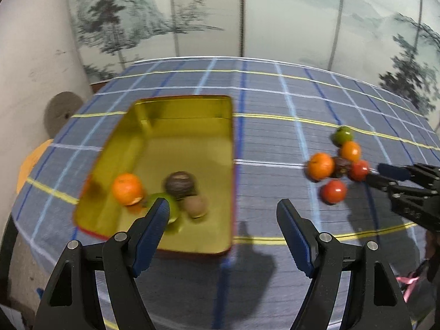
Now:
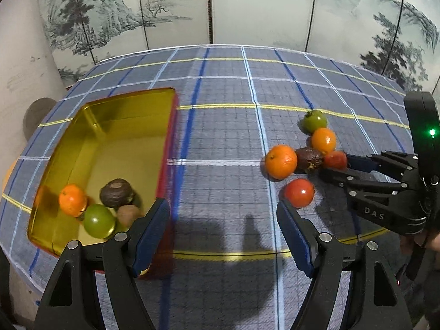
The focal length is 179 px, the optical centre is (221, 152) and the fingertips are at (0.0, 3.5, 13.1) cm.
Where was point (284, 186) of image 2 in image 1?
[321, 186]
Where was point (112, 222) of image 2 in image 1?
[177, 210]
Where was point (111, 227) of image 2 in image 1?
[174, 216]
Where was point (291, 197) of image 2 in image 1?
[327, 195]
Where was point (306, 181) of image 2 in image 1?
[339, 183]
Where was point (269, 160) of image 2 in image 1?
[312, 164]
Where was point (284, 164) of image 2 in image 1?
[324, 168]
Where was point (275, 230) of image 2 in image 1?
[316, 220]
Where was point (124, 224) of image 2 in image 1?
[192, 212]
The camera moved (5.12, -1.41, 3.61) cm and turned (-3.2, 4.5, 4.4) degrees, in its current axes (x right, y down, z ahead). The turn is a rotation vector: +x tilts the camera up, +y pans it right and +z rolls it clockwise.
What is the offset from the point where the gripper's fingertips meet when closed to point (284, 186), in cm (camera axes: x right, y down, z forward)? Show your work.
Match in image 1: (321, 186)
Lens distortion: too large to triangulate
Depth ≈ 19.3 cm
Right of the camera ≈ 7.1 cm
Down from the camera ≈ 3.8 cm
Offset = (right, down, depth) − fingertips = (7.1, 3.8, 19.3) − (0.0, 3.5, 13.1) = (7.1, 0.3, 6.2) cm
Between the fingers? no
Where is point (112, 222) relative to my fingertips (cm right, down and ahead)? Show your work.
Match in image 1: (177, 210)
Lens distortion: too large to triangulate
Depth ≈ 14.6 cm
Right of the camera ≈ -11.1 cm
Down from the camera ≈ 7.0 cm
Offset = (right, down, depth) − fingertips = (-11.1, 7.0, 14.6) − (0.0, 3.5, 13.1) = (-11.1, 3.5, 1.5) cm
Between the fingers? no
